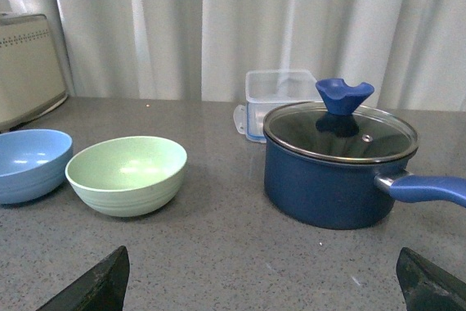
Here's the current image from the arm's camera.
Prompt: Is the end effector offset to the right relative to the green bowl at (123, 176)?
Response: yes

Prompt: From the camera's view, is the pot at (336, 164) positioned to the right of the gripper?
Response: yes

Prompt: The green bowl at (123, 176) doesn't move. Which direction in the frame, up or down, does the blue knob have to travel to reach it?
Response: down

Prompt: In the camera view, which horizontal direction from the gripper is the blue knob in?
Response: right

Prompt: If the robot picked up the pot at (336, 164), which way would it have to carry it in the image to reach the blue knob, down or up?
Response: up

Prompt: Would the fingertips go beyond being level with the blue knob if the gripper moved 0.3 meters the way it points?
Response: yes

